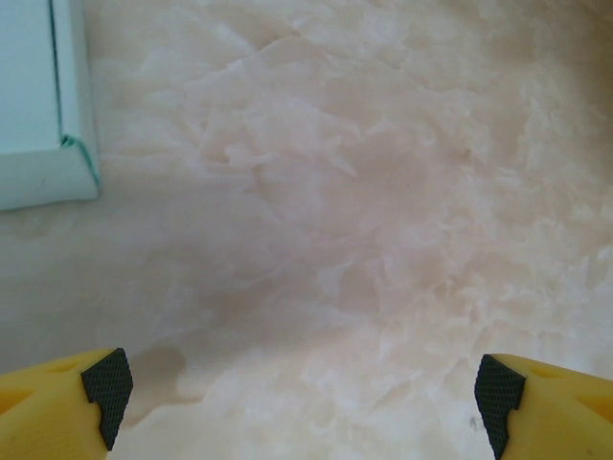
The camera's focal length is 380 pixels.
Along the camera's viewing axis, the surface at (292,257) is 185 millimeters out.
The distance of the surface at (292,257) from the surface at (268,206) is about 28 millimeters.
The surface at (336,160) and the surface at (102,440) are 165 millimeters apart.
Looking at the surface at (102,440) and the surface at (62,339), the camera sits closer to the surface at (102,440).
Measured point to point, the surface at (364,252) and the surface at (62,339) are 141 millimeters apart.
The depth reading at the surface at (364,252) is 197 millimeters.
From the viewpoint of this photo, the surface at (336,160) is 209 millimeters away.
